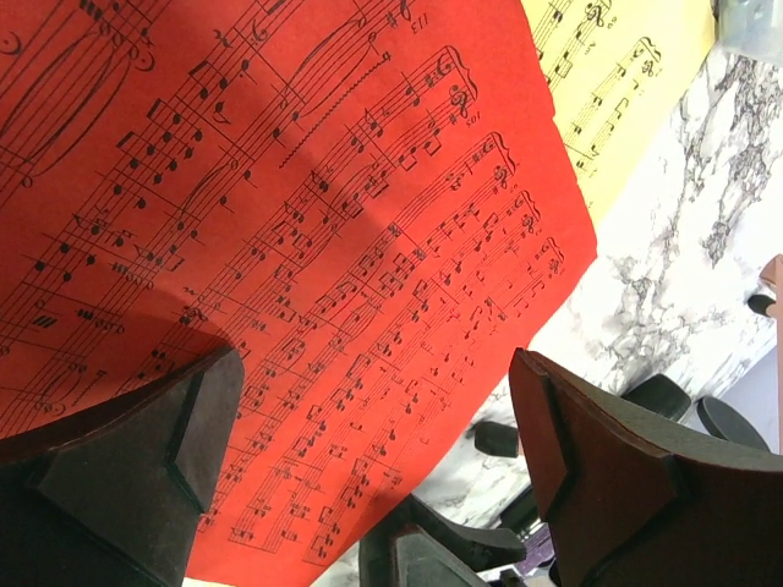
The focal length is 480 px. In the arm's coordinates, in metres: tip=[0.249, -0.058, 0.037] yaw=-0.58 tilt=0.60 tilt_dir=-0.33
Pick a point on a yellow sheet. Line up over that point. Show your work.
Yellow sheet: at (620, 60)
Where the gripper would land: (338, 317)
Offset right in the image ≈ 0.116 m
Offset up in the image ≈ 0.065 m
Image right, in the arm's axes = (cos(yaw), sin(yaw)) = (cos(-0.58), sin(-0.58)) = (0.836, -0.548)
Image up, in the arm's axes = (-sin(yaw), cos(yaw)) = (0.548, 0.836)
Move = offset right * image right + offset up * image up = 0.116 * (0.836, -0.548) + 0.065 * (0.548, 0.836) = (0.133, -0.009) m
Goal = tip + move = (0.249, -0.058) + (0.133, -0.009) = (0.382, -0.067) m
Distance to move = sqrt(0.133^2 + (-0.009)^2) = 0.133 m
Lined up before the move (within 0.02 m)? 0.133 >= 0.02, so no
